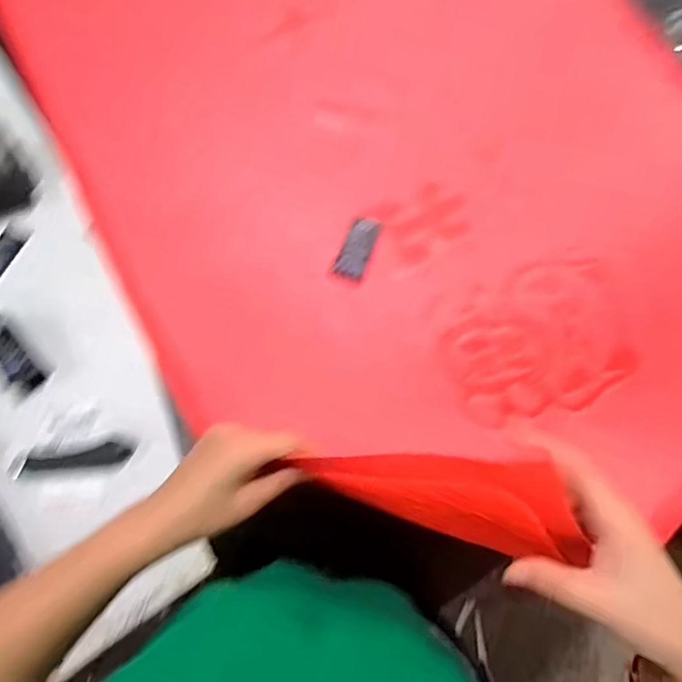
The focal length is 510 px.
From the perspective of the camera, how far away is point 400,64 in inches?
26.03

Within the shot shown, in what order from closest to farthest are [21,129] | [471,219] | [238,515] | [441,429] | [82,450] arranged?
1. [238,515]
2. [441,429]
3. [471,219]
4. [82,450]
5. [21,129]

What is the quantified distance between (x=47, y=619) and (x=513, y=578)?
0.973 ft

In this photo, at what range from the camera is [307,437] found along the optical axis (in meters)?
0.560

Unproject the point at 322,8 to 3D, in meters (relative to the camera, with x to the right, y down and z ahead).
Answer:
(-0.024, -0.442, 0.652)

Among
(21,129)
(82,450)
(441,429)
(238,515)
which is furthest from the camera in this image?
(21,129)

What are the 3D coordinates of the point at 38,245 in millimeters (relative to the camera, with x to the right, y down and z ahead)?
(-427, -138, 726)

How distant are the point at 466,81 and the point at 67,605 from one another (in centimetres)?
69.5

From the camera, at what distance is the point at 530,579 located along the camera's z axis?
0.295m

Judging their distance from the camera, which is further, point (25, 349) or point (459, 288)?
point (25, 349)

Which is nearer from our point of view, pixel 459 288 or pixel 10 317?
pixel 459 288

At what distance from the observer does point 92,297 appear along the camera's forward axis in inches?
27.17

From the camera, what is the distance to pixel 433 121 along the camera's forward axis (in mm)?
661

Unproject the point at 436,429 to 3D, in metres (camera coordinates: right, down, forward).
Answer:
(0.102, 0.091, 0.547)

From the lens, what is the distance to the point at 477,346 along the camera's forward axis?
566 mm

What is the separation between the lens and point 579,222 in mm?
587

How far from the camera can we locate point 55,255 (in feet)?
2.321

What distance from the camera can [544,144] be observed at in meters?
0.635

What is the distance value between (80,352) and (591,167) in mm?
696

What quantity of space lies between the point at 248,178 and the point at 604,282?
0.440 metres

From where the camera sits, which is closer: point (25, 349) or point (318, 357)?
point (318, 357)

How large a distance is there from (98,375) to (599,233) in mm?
649
